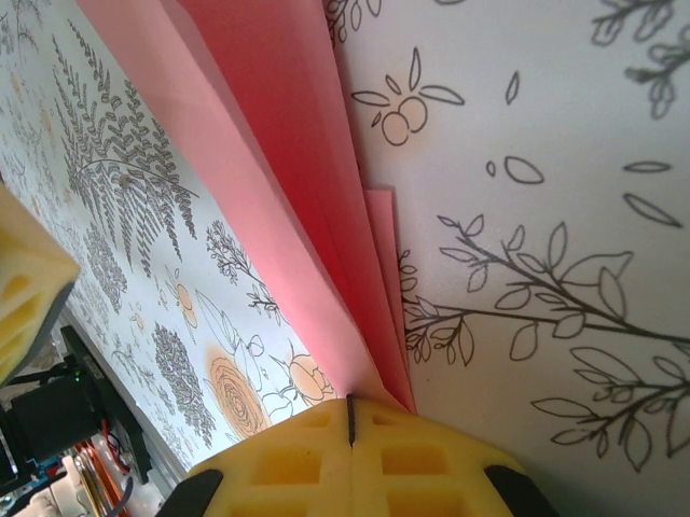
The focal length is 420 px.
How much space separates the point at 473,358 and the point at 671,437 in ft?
0.084

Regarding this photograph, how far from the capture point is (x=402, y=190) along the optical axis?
6.6cm

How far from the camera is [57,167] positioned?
0.244 meters

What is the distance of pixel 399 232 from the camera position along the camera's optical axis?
0.069m

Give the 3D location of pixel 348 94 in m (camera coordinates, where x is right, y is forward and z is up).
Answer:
(0.000, 0.068, 0.026)

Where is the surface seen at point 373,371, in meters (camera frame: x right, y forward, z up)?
(0.005, 0.079, -0.021)

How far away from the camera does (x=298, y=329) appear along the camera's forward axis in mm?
95

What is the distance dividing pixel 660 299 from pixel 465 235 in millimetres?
24

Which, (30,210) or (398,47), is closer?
(398,47)

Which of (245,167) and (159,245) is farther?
(159,245)

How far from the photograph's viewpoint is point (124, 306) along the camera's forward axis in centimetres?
23.2

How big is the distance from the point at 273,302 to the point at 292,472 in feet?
0.147

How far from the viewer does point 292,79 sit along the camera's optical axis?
68 mm

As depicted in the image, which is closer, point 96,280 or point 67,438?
point 96,280

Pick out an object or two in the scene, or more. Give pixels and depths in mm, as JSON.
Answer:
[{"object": "pink-red paper plane", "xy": [280, 140], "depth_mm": 72}]

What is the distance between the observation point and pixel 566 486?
6.1cm

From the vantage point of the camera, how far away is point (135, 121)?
0.446 feet

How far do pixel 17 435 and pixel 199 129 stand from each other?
387mm
